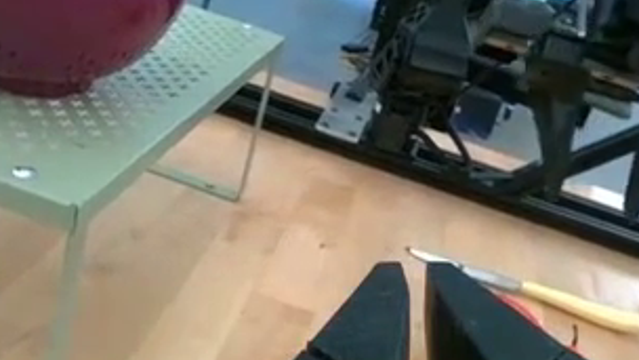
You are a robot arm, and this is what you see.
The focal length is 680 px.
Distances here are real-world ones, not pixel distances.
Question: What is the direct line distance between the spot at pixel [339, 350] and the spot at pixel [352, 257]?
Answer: 50.8 centimeters

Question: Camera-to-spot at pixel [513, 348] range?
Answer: 7.4 centimeters

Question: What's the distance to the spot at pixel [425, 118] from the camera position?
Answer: 75.9 centimeters

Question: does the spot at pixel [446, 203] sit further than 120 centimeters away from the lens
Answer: no

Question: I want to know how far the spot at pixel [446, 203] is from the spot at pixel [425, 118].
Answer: 10.0 centimeters

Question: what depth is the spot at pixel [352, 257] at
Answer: 57.9 centimeters

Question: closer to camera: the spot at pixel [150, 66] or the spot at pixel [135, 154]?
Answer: the spot at pixel [135, 154]

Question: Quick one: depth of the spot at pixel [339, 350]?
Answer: 7.4 centimeters

